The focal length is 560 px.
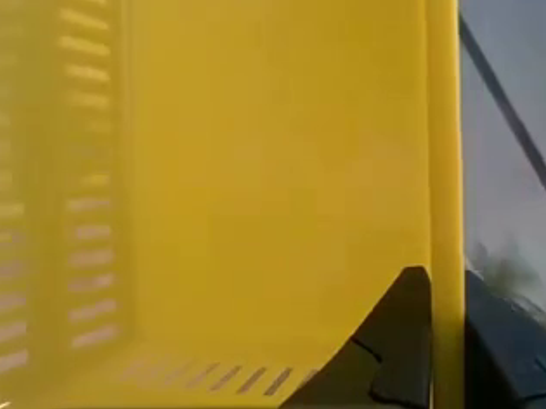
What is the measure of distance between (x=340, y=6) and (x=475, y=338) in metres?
0.126

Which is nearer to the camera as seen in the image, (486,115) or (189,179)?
(189,179)

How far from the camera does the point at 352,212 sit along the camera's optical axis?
0.170 metres

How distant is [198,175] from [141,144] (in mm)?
22

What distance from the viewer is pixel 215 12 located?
183 millimetres

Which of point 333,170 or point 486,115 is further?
point 486,115

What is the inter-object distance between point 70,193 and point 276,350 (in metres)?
0.078

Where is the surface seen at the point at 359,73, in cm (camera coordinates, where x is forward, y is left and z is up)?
(16.9, -2.7, 4.0)

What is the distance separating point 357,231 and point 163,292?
2.62 inches

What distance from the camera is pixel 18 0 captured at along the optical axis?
169 millimetres

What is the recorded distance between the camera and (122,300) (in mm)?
191

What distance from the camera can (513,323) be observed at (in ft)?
0.249

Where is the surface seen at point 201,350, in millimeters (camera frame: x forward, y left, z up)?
(186, 21, -46)

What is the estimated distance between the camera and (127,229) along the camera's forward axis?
0.632 feet

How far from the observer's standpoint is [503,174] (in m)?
1.825

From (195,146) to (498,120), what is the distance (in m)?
1.931

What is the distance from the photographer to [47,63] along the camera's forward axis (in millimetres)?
177

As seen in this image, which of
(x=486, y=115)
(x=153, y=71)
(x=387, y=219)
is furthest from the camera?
(x=486, y=115)

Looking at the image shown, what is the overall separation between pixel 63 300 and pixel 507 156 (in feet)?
6.258

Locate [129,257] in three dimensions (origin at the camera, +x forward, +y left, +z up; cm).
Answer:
(19.2, 4.5, -1.7)

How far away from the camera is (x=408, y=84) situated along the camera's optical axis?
6.50 inches

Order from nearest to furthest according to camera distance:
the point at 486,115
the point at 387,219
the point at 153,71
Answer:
1. the point at 387,219
2. the point at 153,71
3. the point at 486,115

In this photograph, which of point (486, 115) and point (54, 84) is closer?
point (54, 84)
